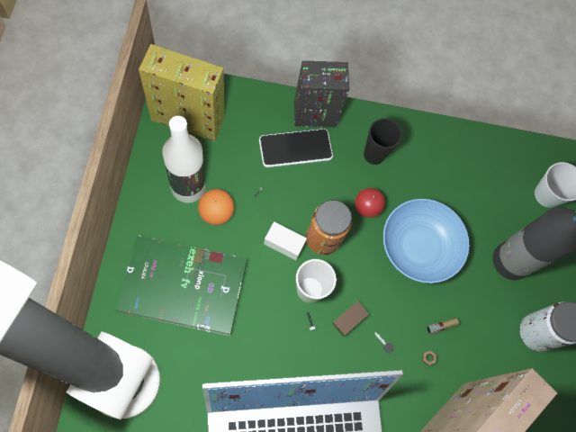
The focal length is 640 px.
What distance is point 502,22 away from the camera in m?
2.675

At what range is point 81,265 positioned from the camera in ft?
3.894

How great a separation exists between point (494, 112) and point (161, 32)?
135.3 centimetres

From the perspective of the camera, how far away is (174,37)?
2514 mm

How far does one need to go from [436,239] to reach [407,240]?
65 millimetres

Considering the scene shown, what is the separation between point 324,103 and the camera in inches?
54.12

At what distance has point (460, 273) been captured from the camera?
1.394 m

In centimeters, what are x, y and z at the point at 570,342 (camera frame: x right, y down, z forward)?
(54.4, 24.4, 123.1)

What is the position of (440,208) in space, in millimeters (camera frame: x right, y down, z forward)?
(334, -17, 1398)

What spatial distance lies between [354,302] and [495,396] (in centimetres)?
37.7

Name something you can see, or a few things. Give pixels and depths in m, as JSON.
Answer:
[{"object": "battery", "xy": [443, 325], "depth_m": 1.335}, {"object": "box", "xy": [184, 91], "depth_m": 1.269}, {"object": "jar", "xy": [550, 327], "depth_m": 1.237}]

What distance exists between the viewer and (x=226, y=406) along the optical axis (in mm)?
1199

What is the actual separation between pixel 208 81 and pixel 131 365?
1.819ft

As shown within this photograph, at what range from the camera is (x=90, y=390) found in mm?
1024

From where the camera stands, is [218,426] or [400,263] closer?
[218,426]

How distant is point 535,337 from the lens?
129.5 centimetres

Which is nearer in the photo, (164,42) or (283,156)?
(283,156)

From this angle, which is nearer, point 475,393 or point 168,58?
point 475,393
